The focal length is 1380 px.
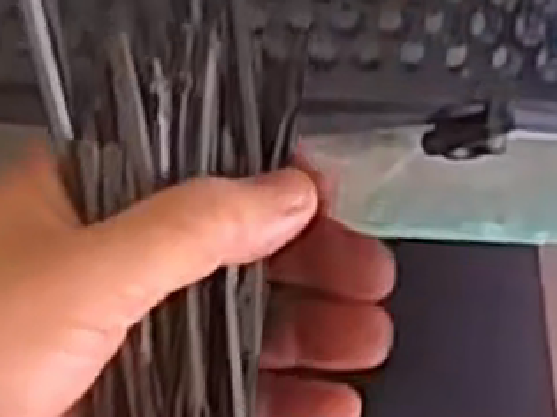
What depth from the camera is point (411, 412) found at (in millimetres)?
487

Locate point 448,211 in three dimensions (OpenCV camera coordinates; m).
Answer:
(0.054, 0.001, 0.438)

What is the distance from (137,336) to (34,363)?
33 mm

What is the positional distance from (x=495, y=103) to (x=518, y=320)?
19.2 centimetres

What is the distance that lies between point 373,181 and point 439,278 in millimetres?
82

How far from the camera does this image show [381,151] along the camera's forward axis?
1.425 ft

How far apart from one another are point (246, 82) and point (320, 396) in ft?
0.26

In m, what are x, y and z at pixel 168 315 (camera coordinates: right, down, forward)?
(-0.025, 0.024, 0.310)

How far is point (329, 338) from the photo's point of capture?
326 mm

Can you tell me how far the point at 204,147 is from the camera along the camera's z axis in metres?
0.32

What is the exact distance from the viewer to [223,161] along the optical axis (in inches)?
12.57

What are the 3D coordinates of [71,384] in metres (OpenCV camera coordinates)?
(-0.043, 0.037, 0.287)

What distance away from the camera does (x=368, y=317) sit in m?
0.32

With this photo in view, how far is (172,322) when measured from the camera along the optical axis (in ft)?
1.02

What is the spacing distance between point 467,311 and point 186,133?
21.8 cm

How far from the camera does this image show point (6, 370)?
27.8 cm

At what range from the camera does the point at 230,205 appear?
11.69 inches

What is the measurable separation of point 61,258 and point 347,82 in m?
0.10
